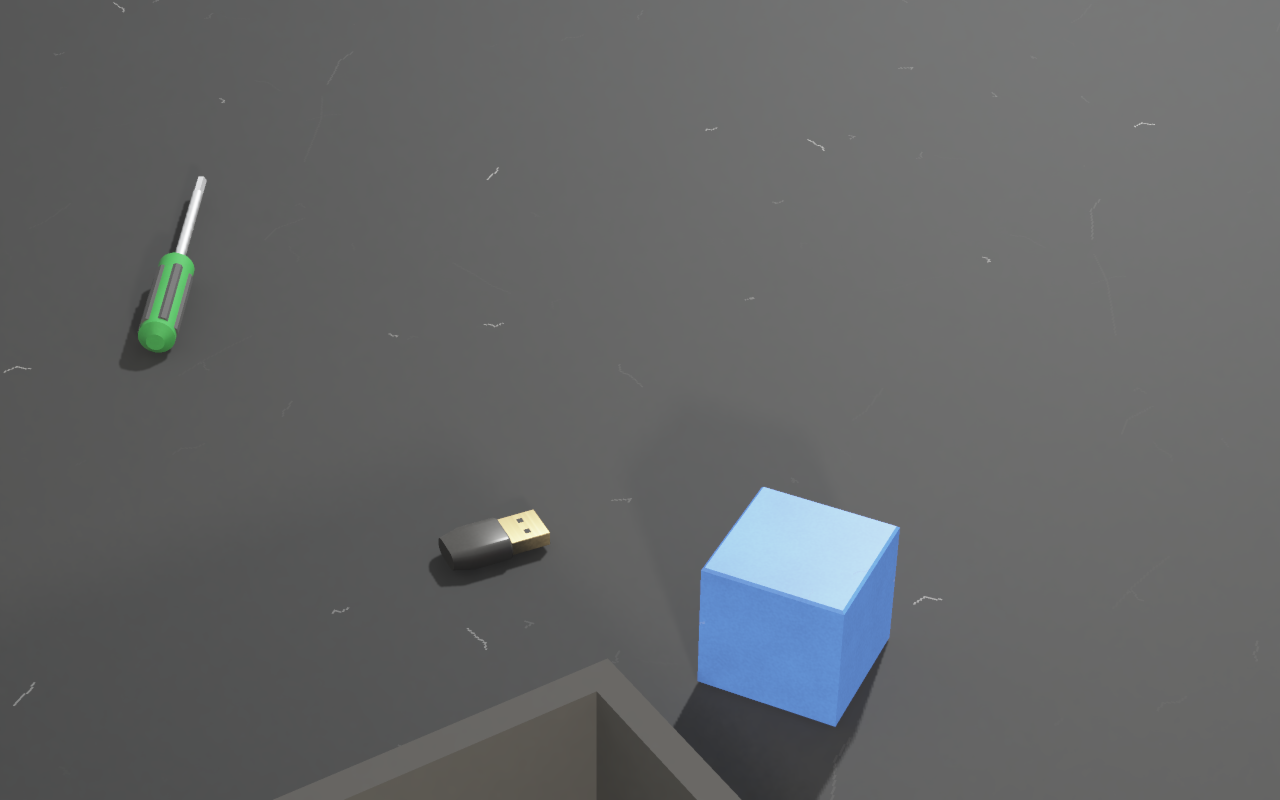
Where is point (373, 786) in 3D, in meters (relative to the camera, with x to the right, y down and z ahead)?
(-0.055, 0.080, 0.485)

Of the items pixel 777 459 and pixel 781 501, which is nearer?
pixel 781 501

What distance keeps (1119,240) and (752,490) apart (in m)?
0.20

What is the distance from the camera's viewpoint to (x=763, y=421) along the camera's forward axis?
28.35 inches

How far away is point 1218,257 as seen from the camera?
31.55 inches

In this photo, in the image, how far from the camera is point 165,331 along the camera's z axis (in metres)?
0.74

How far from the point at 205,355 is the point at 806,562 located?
0.24 metres

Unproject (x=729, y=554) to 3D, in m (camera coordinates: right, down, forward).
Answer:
(0.023, 0.040, 0.604)

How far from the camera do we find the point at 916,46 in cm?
92.9

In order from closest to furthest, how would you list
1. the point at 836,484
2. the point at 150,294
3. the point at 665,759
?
the point at 665,759 → the point at 836,484 → the point at 150,294

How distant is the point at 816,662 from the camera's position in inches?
23.59

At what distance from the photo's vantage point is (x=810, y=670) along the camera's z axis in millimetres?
602

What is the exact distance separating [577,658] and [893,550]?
3.55 inches

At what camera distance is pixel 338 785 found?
0.48 metres

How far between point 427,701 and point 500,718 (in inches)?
4.61

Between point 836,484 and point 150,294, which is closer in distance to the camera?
point 836,484

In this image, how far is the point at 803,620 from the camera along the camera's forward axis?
1.947 feet
